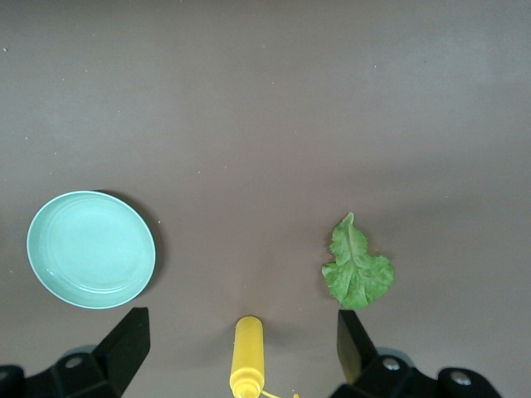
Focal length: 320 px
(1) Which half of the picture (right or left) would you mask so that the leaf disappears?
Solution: right
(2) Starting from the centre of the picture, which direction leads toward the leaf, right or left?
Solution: right
